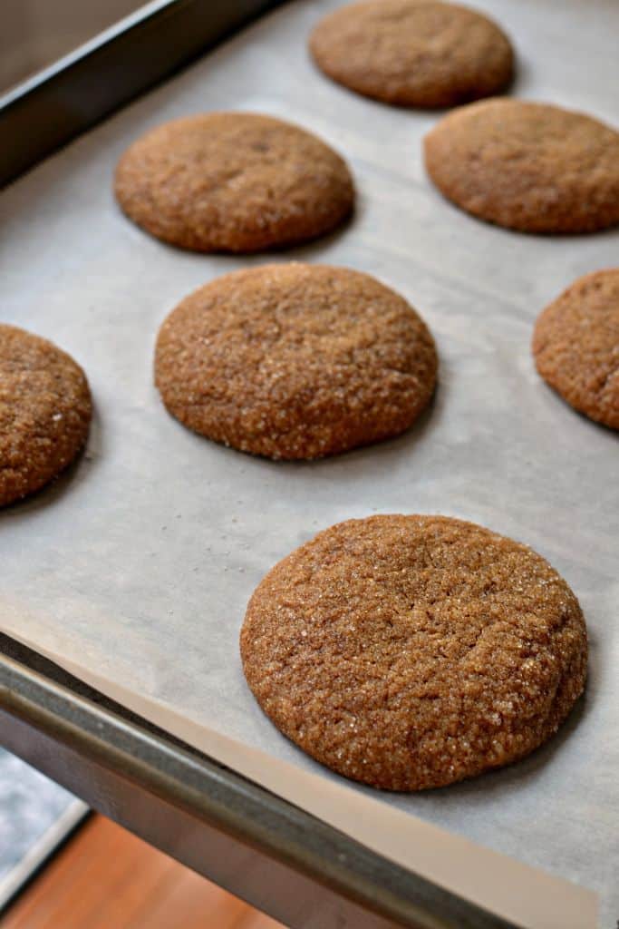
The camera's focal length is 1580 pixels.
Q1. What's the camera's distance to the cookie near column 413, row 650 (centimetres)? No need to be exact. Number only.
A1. 33

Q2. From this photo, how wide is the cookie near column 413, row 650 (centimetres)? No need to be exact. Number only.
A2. 7

